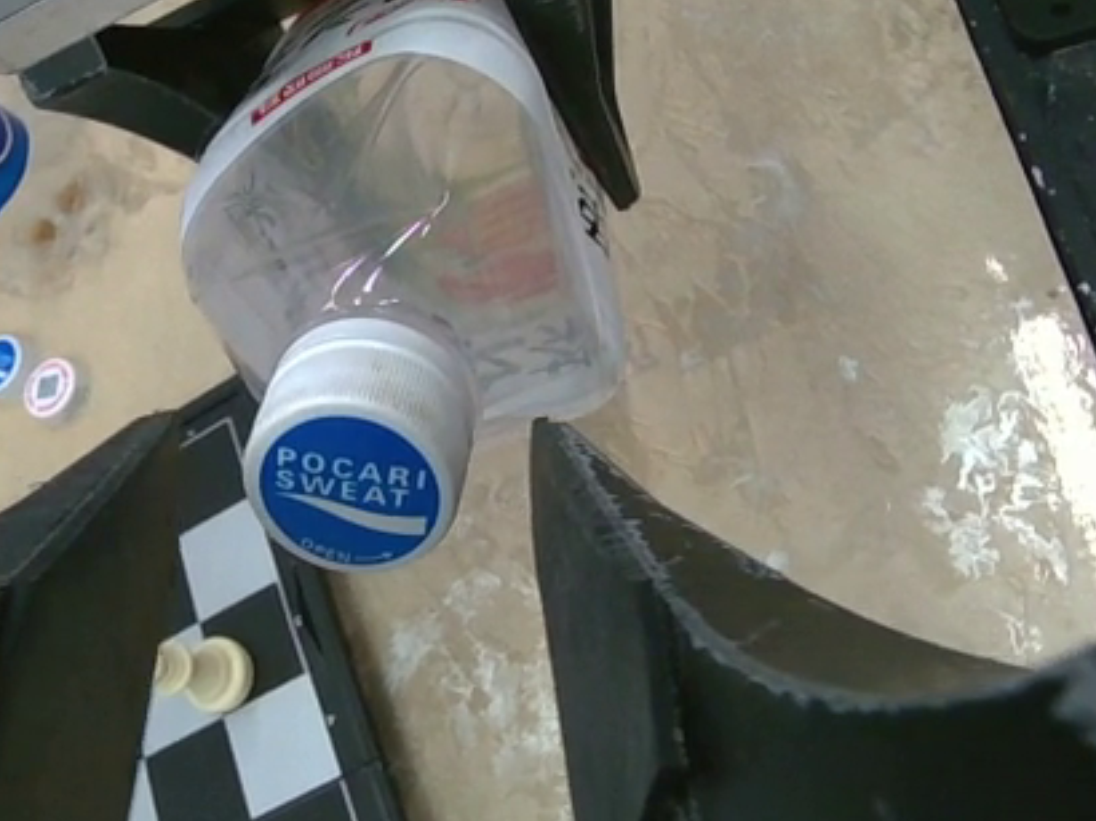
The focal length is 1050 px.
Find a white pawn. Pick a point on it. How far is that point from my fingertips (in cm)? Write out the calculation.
Where the fingertips would meet: at (352, 451), depth ≈ 14.8 cm
White pawn: at (201, 672), depth ≈ 35.4 cm
Ahead = object depth − fingertip depth = 35.4 − 14.8 = 20.6 cm
Right of the fingertips ≈ -6.3 cm
Down from the fingertips ≈ 11.0 cm
Straight-line distance = √(ahead² + right² + down²) = √(20.6² + (-6.3)² + 11.0²) = 24.2 cm
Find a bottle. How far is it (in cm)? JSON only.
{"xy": [421, 191], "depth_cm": 17.5}
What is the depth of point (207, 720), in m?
0.369
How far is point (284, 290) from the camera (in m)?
0.182
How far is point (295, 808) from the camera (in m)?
0.343
